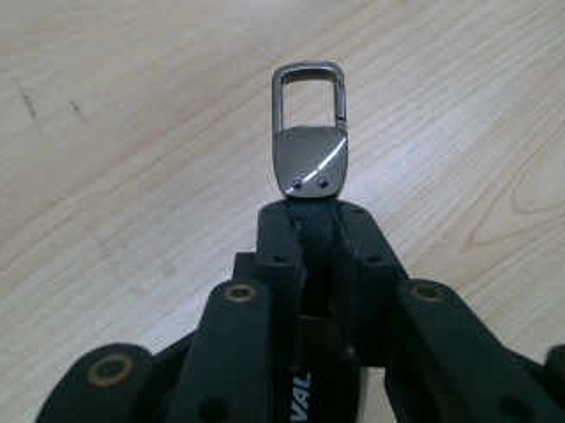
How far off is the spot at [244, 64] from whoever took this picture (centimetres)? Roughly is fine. 20 cm or so.
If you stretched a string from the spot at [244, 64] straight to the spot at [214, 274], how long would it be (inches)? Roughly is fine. approx 4 in
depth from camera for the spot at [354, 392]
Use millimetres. Estimated at 89 mm.
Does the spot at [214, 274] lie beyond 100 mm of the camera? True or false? True
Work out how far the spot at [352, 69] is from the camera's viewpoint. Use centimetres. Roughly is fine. Looks like 20 cm.
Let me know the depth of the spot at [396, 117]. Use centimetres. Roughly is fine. The spot at [396, 117] sits about 19 cm away.
